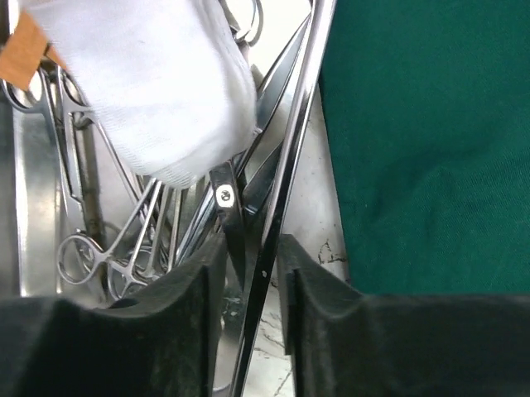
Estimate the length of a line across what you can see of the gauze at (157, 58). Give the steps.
Real size ≈ 6.2 cm
Edge pixels: (90, 103), (224, 16)
Size in pixels = √((224 - 90)² + (103 - 16)²) = 160 px
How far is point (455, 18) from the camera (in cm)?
11.7
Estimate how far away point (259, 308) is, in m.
0.127
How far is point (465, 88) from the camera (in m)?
0.123
